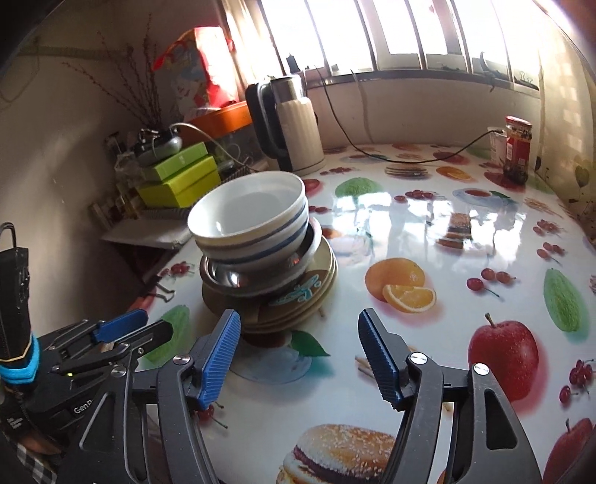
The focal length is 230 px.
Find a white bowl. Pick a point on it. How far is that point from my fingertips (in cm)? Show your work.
Where the fingertips would meet: at (299, 315), depth ≈ 12.9 cm
White bowl: at (255, 256), depth ≈ 17.2 cm
Forward = object depth − fingertip depth = 17.2 − 12.9 = 4.3 cm
Right of the fingertips ≈ -3.3 cm
Down from the fingertips ≈ -3.4 cm
Total distance = √(forward² + right² + down²) = √(4.3² + (-3.3)² + (-3.4)²) = 6.4 cm
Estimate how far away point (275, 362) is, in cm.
18.7
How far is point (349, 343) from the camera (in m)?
0.18
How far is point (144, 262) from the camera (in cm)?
85.3
